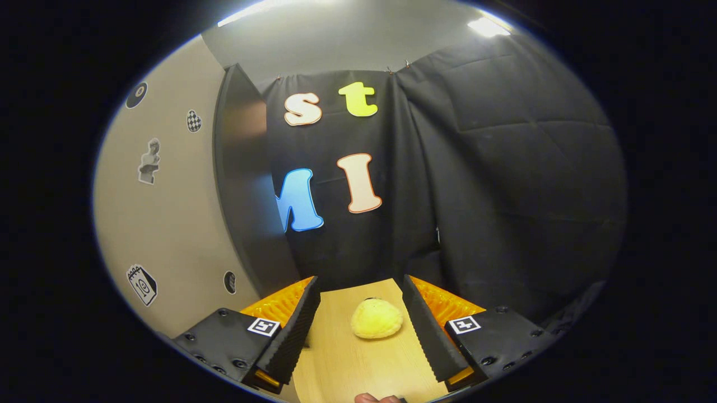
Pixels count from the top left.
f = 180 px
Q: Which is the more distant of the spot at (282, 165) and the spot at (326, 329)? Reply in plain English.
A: The spot at (282, 165) is more distant.
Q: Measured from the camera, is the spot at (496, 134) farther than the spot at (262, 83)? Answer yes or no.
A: No.
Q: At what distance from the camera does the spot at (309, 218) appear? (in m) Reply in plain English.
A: 0.205 meters, roughly.
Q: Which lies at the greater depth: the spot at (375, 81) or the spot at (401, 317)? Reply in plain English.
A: The spot at (375, 81) is farther.
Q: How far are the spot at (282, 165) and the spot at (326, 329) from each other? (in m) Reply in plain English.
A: They're about 0.206 meters apart.
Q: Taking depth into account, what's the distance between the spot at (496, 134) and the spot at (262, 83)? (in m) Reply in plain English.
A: The distance is about 0.294 meters.
